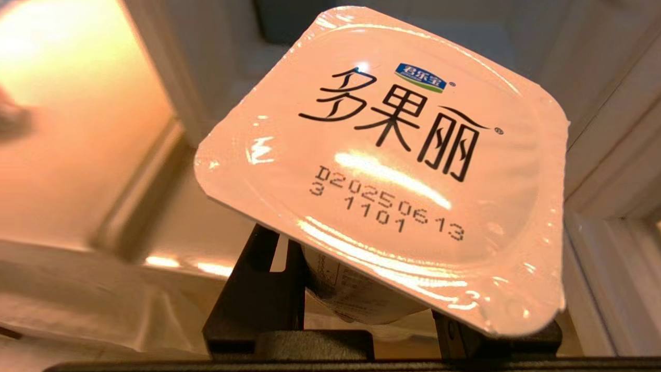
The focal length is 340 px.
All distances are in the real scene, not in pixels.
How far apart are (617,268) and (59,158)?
0.521 metres

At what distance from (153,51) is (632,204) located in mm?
367

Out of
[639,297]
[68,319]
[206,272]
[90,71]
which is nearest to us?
[639,297]

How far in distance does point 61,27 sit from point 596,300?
77.9cm

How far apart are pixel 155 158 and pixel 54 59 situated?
1.062 ft

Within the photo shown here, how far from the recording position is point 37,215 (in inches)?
13.07

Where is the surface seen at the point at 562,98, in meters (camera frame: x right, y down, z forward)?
(0.188, -0.071, 0.272)

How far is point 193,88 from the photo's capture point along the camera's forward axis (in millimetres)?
304

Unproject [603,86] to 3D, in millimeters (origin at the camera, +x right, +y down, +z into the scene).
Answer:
(184, -67, 226)

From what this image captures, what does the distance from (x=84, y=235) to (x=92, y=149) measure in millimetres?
117

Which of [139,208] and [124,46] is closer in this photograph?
[139,208]

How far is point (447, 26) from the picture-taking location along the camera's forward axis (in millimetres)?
414

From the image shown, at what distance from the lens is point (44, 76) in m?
0.475

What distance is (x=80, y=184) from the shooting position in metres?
0.353

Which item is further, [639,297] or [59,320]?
[59,320]

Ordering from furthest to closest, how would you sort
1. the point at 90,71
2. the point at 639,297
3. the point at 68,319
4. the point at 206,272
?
the point at 68,319, the point at 90,71, the point at 206,272, the point at 639,297

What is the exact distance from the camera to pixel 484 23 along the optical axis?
1.363 ft

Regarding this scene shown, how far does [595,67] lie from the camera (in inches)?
9.29

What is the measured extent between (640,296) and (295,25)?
1.250ft

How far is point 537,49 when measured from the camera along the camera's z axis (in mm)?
317

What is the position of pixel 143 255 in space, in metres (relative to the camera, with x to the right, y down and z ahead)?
(-0.168, 0.063, 0.305)

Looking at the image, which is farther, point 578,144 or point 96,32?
point 96,32

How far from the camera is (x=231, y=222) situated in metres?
0.322
